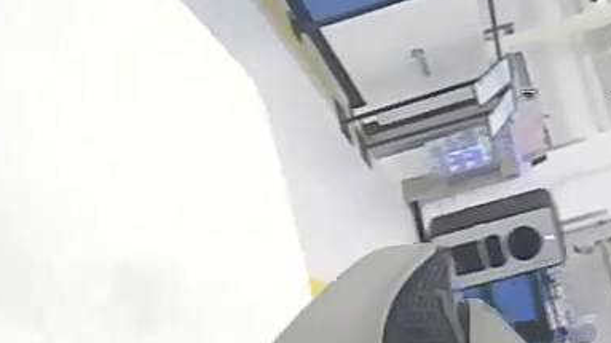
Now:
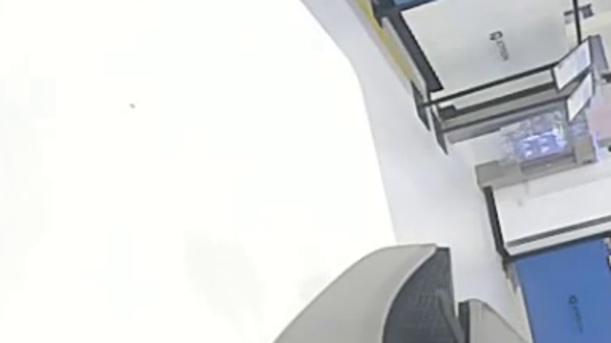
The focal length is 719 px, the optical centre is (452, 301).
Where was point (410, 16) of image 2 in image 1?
[330, 32]
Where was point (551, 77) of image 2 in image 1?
[472, 93]
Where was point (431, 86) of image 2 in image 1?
[353, 102]
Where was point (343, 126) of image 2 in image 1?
[246, 144]
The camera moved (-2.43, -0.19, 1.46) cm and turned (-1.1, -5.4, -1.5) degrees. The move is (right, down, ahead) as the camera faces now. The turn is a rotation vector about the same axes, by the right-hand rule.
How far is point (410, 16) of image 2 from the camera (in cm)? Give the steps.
Same point in image 1: (330, 32)
Lens distortion: small
Corrected for the turn = (330, 32) rotated by (1.1, 5.4, 1.5) degrees = (405, 17)
Shift in x = 405 − 410 = -5 px, too small to triangulate
Estimated depth ≈ 321.2 cm
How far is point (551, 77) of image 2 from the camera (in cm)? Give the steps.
Same point in image 1: (472, 93)
Lens distortion: small
Corrected for the turn = (472, 93) rotated by (1.1, 5.4, 1.5) degrees = (546, 78)
Shift in x = 546 − 551 = -5 px, too small to triangulate
Estimated depth ≈ 356.6 cm
